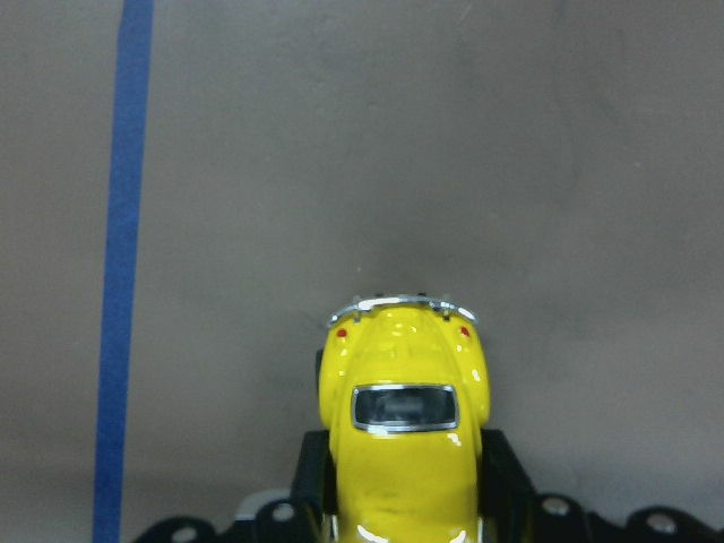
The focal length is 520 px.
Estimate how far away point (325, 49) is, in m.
0.180
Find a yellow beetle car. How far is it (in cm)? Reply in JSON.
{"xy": [402, 429], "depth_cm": 13.0}
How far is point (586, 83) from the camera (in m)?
0.179
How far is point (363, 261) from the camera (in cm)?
19.3
